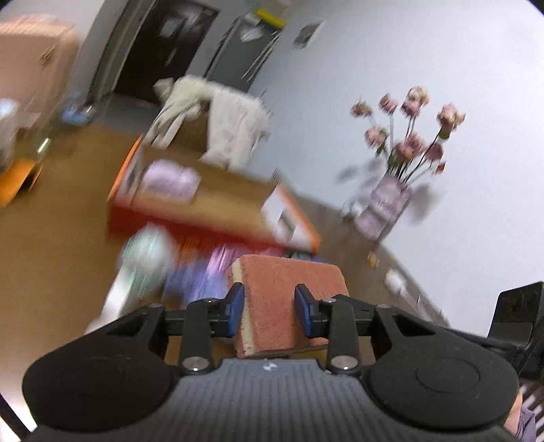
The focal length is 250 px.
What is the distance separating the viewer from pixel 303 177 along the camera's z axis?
148.5cm

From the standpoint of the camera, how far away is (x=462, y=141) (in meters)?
0.68

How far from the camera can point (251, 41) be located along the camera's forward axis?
2.42 meters

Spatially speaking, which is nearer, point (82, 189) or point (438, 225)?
point (82, 189)

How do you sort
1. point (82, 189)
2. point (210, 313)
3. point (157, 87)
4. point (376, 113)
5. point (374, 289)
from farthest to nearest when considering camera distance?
point (376, 113) > point (157, 87) > point (374, 289) > point (82, 189) > point (210, 313)

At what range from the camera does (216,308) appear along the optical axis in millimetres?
109

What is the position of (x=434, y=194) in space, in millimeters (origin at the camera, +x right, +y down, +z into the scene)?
(583, -117, 771)

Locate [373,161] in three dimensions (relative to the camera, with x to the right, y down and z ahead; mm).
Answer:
(458, -293, 1045)

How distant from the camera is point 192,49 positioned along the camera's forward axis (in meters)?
3.53

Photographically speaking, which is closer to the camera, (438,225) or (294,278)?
(294,278)

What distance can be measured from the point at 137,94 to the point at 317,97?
3.79 metres

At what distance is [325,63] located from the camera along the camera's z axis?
60.55 inches

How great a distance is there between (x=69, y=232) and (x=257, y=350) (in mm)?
290

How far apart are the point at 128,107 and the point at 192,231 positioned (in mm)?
4150

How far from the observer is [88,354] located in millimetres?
50

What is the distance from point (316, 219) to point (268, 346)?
2.081 feet

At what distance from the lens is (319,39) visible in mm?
1677

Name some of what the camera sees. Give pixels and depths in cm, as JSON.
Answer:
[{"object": "salmon-pink sponge", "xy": [289, 299], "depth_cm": 16.2}]
